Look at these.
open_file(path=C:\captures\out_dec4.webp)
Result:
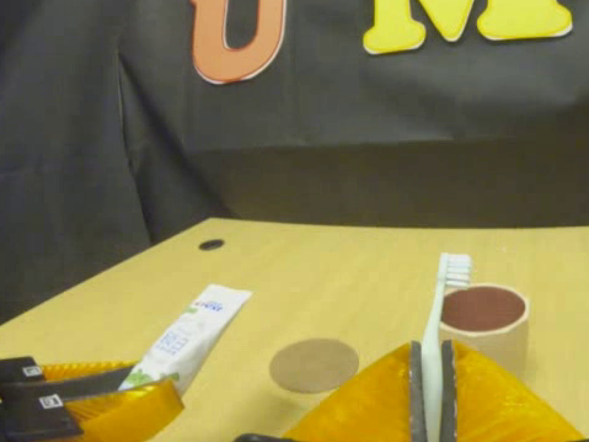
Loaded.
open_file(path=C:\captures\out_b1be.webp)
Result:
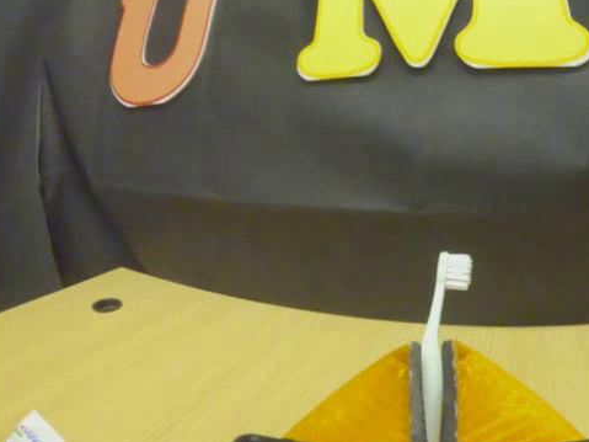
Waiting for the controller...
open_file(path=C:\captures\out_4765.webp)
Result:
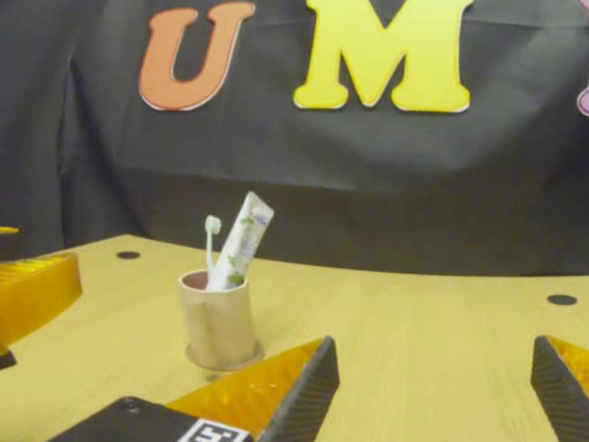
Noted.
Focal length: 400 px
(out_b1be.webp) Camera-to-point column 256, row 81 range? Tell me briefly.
That's 510 mm.
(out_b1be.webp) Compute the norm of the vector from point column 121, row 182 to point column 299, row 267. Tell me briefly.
It comes to 381 mm.
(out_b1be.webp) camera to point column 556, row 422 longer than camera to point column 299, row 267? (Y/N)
N
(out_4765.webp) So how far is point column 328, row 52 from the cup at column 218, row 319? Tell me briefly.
Roughly 599 mm in a straight line.
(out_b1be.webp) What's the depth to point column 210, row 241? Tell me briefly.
Roughly 589 mm from the viewpoint.
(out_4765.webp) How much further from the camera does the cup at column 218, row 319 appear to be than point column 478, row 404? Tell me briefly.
I'd say 95 mm.
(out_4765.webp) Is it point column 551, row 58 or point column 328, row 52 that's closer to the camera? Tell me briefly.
Point column 551, row 58 is closest.
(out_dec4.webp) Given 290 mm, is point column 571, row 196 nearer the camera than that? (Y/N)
N
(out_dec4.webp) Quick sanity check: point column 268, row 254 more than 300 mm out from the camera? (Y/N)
Y
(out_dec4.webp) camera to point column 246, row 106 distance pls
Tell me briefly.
Roughly 792 mm.
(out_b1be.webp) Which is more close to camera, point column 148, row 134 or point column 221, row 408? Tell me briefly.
point column 221, row 408
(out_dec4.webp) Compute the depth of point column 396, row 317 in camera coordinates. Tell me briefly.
Looks like 430 mm.
